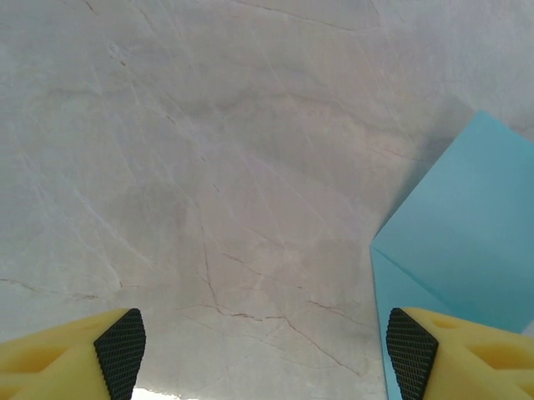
Gripper needs to go left or right to reach the light blue paper plane located at <453, 253>? Answer: right
With 6 inches more along my pointing direction, would I still be short of the light blue paper plane located at <453, 253>? (Y/N) Answer: N
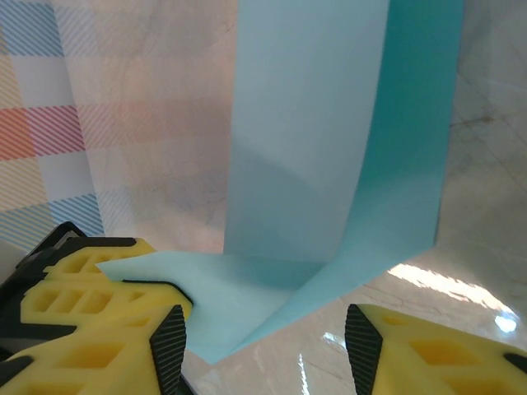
Gripper needs to go left or right to reach the light blue sheet located at <392, 220>? Answer: right
With 1.7 inches more along my pointing direction, would I still be short of the light blue sheet located at <392, 220>? (Y/N) Answer: N
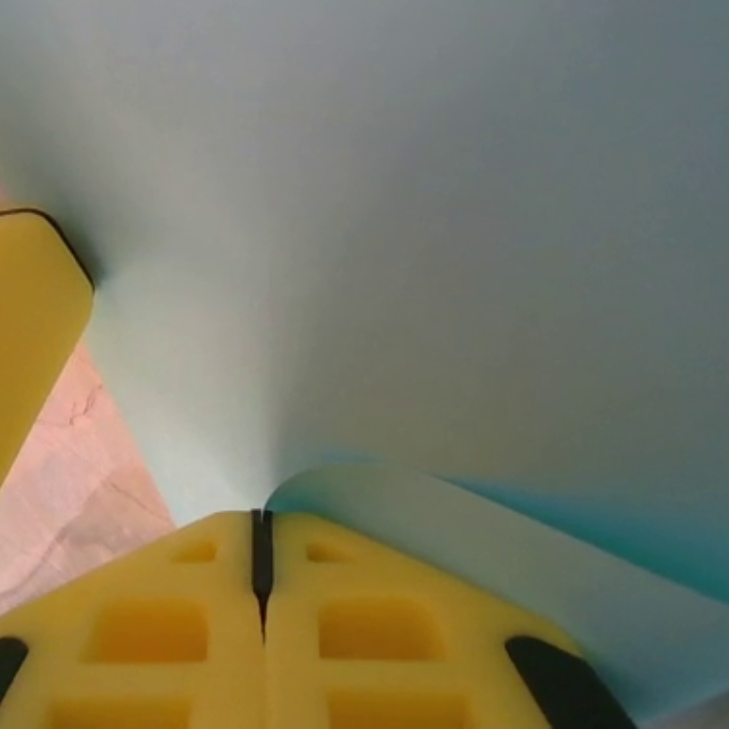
Gripper needs to go left or right to reach the light blue paper located at <439, 124>? Answer: right
